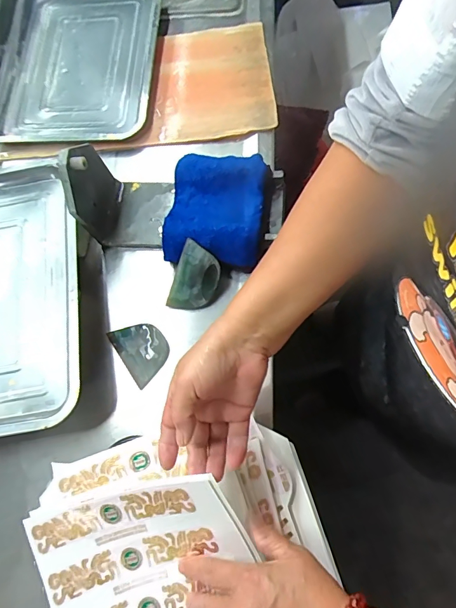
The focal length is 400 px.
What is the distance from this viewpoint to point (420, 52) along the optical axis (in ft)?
0.795

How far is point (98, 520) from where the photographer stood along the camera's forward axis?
1.262 feet

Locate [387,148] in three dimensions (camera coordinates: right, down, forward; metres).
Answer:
(0.116, -0.113, 0.290)

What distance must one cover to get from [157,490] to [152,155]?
0.503m

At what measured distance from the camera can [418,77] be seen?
0.249 meters

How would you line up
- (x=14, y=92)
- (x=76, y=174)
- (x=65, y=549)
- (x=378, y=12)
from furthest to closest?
(x=378, y=12)
(x=14, y=92)
(x=76, y=174)
(x=65, y=549)

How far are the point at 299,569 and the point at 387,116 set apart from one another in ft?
1.159

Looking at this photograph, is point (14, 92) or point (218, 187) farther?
point (14, 92)

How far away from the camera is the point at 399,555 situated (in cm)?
92.1

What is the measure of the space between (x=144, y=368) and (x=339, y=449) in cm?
67.1

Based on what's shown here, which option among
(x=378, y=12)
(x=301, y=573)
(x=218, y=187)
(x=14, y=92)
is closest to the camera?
(x=301, y=573)

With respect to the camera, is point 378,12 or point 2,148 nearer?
point 2,148

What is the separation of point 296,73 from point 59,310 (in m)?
1.178

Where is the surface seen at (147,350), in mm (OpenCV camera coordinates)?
(-102, 58, 505)

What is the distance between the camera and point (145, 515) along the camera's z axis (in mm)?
373

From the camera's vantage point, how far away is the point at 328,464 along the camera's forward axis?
0.977 metres

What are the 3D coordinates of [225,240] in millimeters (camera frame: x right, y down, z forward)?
(-4, -78, 493)

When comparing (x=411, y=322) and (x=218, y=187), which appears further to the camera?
(x=218, y=187)

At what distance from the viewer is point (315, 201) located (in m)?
0.329

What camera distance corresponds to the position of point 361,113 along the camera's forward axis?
0.296 m

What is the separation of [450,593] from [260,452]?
0.793 meters

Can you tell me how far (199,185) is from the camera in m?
0.522

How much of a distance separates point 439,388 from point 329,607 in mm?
187
